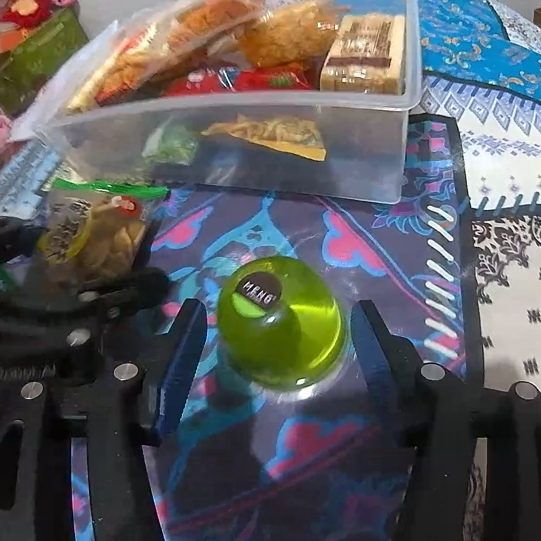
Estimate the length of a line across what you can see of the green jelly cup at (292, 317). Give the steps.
Real span ≈ 3.9 cm
Edge pixels: (225, 346), (335, 300)
Apparent span = √((335 - 225)² + (346 - 300)²) = 119 px
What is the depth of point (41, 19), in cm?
101.7
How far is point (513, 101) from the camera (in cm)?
17.8
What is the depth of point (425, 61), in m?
0.204
